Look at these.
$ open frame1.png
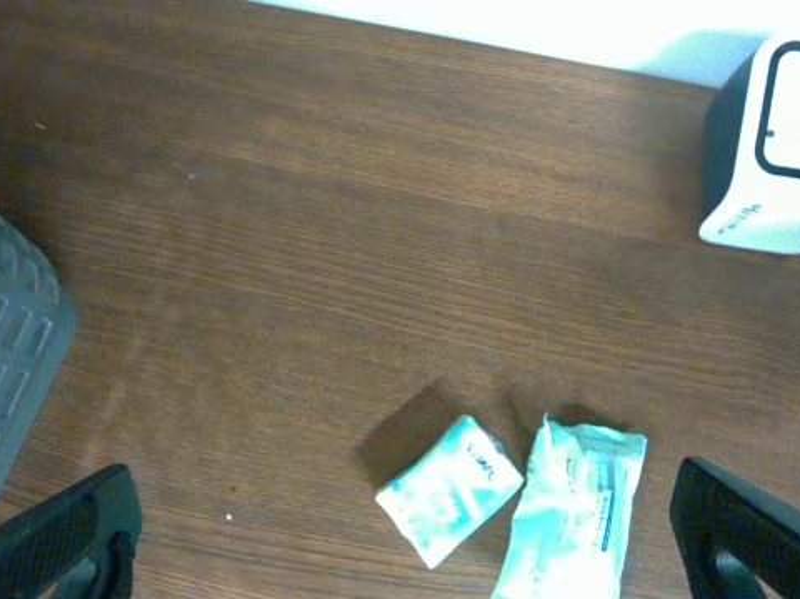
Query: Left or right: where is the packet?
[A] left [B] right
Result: B
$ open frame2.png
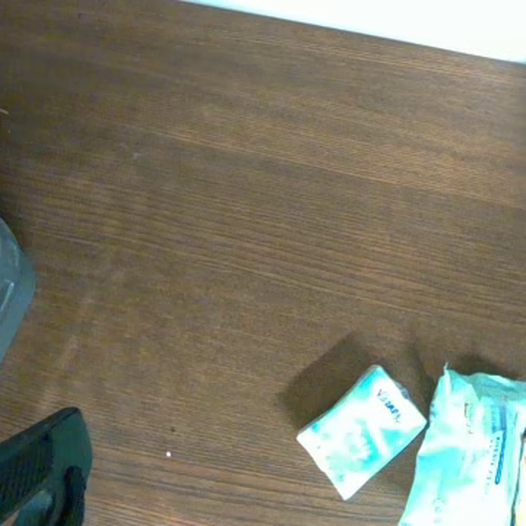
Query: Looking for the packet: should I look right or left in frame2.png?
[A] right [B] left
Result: A
